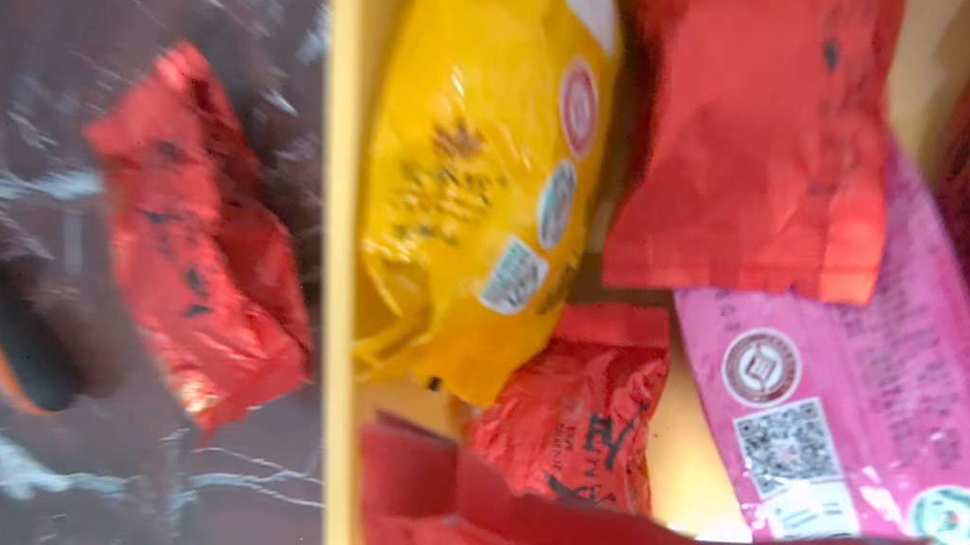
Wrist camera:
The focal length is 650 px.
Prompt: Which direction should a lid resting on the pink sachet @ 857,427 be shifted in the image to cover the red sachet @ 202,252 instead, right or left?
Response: left

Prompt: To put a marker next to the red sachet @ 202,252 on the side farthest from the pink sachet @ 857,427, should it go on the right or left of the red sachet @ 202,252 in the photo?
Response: left

